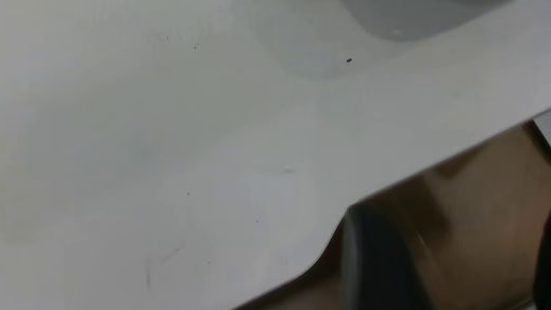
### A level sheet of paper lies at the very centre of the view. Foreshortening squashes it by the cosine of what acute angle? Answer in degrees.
15

